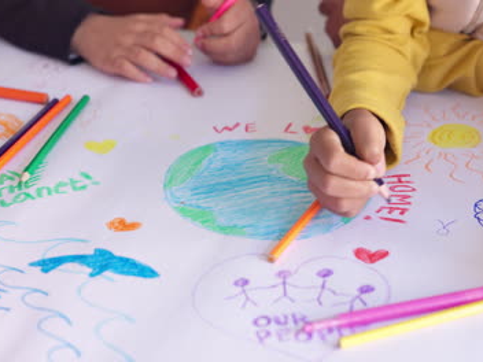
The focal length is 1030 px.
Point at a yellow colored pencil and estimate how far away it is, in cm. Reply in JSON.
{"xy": [446, 316], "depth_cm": 66.7}
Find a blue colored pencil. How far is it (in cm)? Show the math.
Position in the image: (310, 85)
Endpoints: (257, 7), (386, 198)
Apparent size = sqrt((386 - 257)^2 + (198 - 7)^2) = 230 px
Physical size ≈ 16.4 cm
Depth = focal length * physical size / apparent size = 1030 * 16.4 / 230 = 73.4 cm
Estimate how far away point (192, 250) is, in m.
0.737
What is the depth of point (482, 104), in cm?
92.5
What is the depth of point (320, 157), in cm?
75.4
